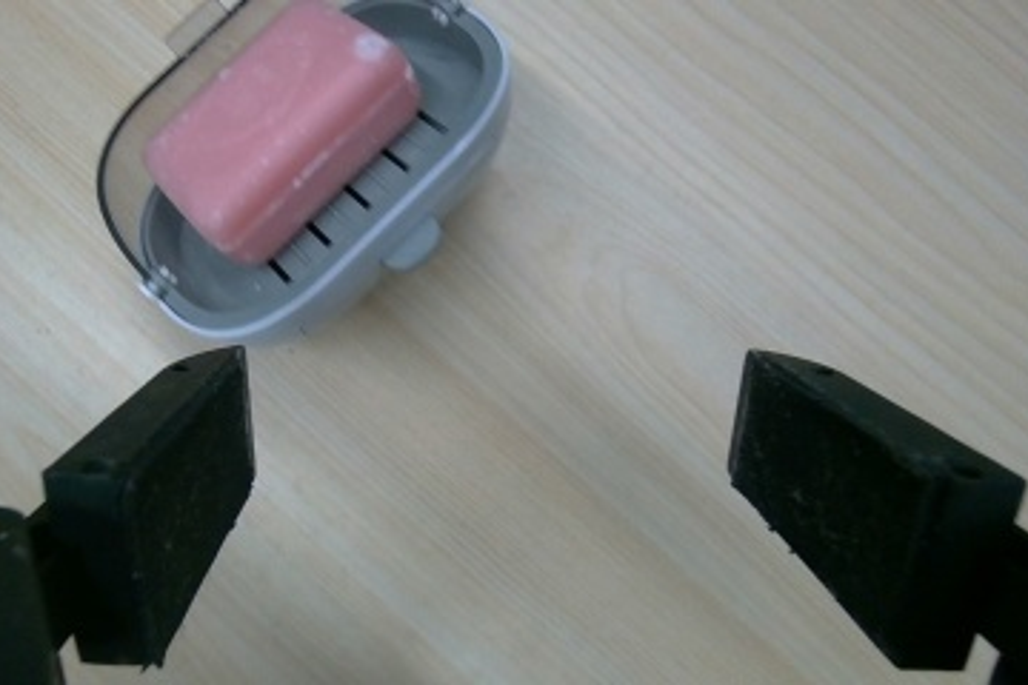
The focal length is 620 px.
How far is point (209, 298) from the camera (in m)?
0.195
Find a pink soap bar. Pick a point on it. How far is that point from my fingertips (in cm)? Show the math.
Where the fingertips would meet: at (487, 378), depth ~ 11.2 cm
Pink soap bar: at (298, 112), depth ~ 17.7 cm
Ahead = object depth - fingertip depth = 17.7 - 11.2 = 6.5 cm
Right of the fingertips ~ -4.9 cm
Down from the fingertips ~ -7.2 cm
Straight-line distance = sqrt(ahead**2 + right**2 + down**2) = sqrt(6.5**2 + (-4.9)**2 + (-7.2)**2) = 10.9 cm
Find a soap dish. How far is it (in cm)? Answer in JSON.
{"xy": [235, 303], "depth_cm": 19.5}
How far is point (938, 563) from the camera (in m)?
0.064
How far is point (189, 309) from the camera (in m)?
0.184
